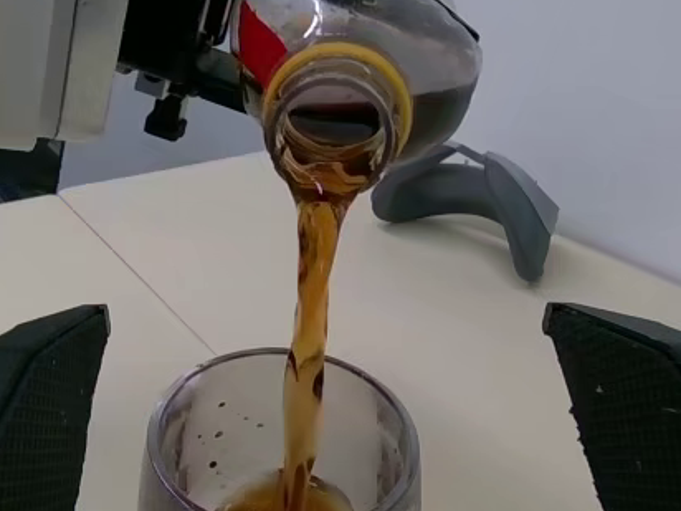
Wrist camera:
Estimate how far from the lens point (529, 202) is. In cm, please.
54.0 centimeters.
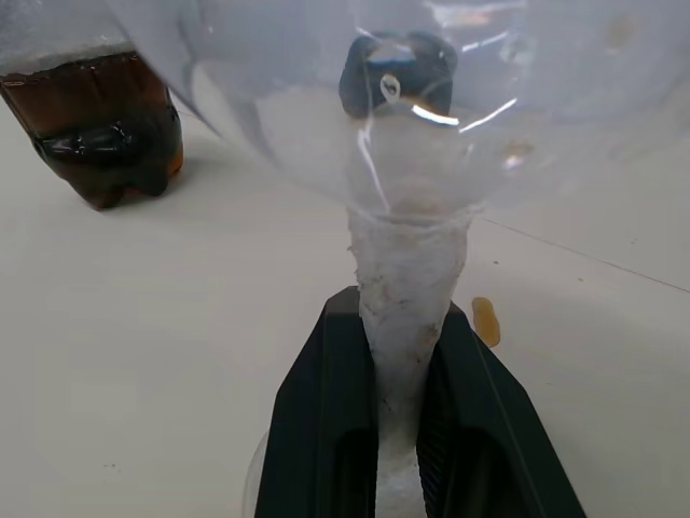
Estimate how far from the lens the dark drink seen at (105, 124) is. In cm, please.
19.9 centimeters.
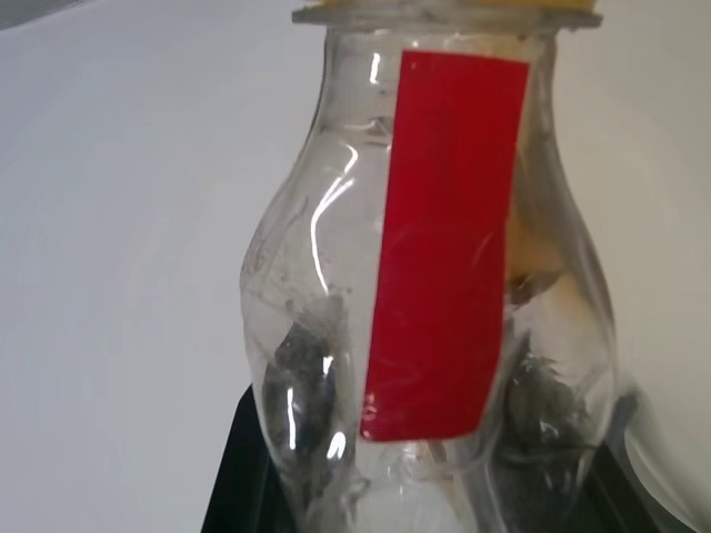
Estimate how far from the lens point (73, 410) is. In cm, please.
36.8 centimeters.
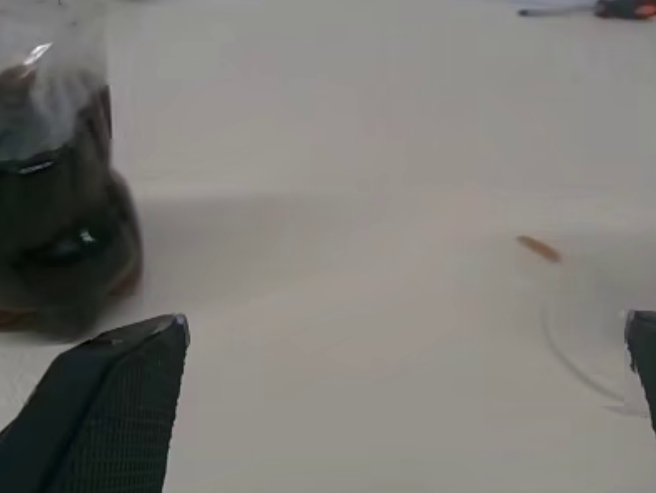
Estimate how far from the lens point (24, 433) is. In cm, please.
6.5 centimeters.
